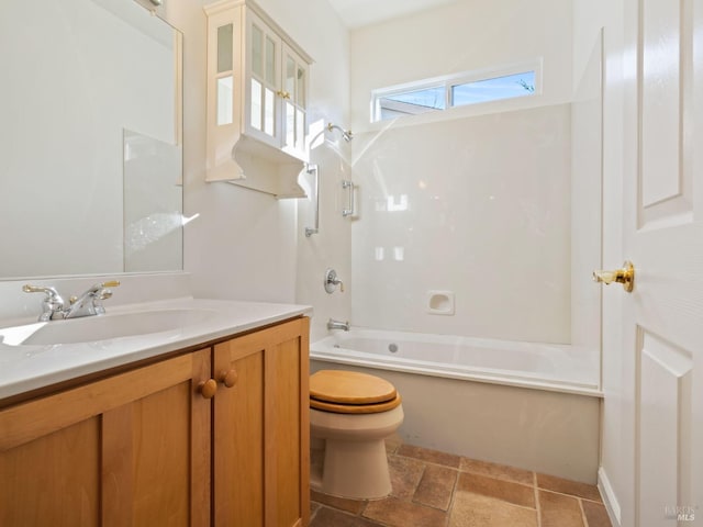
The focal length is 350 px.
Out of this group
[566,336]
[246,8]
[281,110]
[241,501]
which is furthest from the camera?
[566,336]

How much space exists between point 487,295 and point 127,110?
234cm

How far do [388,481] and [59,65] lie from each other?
192 cm

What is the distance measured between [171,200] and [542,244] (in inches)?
89.0

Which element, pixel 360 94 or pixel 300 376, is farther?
pixel 360 94

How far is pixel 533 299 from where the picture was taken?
2.42 m

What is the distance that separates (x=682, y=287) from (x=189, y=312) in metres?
1.24

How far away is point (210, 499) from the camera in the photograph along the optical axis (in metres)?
0.78

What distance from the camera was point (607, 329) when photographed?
58.4 inches

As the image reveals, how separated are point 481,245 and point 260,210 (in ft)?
5.26

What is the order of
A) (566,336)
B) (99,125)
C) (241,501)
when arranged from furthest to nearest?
(566,336), (99,125), (241,501)

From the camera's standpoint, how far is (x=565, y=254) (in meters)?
2.33

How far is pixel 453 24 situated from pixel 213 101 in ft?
6.91

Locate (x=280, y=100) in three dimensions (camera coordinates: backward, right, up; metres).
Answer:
(-1.64, -0.33, 0.77)

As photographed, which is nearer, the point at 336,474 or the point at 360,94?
the point at 336,474

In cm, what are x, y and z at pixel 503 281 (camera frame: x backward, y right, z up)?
(-250, 109, -13)

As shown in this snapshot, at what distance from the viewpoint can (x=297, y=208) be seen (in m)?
2.20

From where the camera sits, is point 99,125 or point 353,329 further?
point 353,329

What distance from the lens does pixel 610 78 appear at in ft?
4.75

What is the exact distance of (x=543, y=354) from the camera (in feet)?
7.23

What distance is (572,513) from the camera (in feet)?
4.57

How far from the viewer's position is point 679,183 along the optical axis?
25.8 inches

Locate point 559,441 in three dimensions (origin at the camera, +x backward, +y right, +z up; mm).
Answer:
(-1629, 974, -835)
